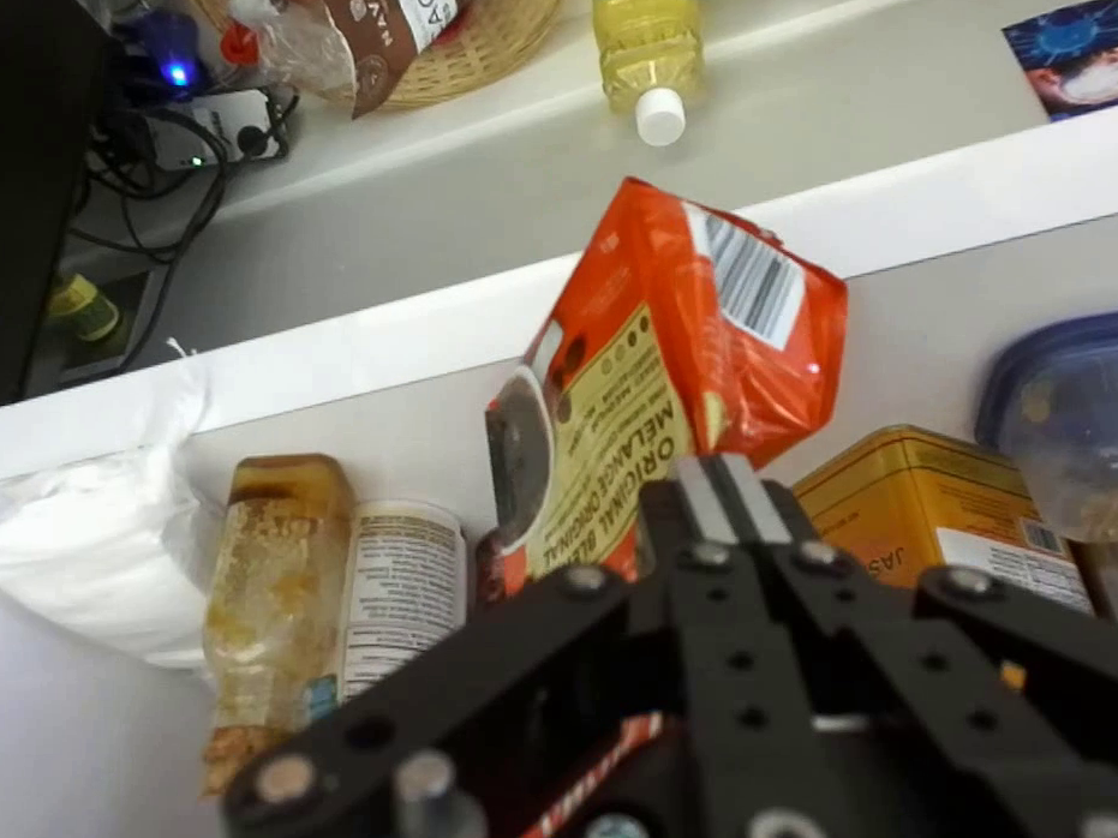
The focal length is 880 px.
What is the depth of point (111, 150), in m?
0.727
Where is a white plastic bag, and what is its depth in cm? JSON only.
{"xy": [102, 537], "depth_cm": 32.1}
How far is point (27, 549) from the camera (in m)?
0.322
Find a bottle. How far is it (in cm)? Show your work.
Pixel: (635, 65)
Endpoints: (600, 69), (703, 63)
Size in pixels = √((703 − 600)² + (69 − 63)²) = 103 px
Physical size ≈ 6.6 cm
Distance from the camera = focal length × physical size ÷ size in pixels = 880 × 6.6 ÷ 103 = 56.4 cm
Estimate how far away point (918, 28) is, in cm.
57.4
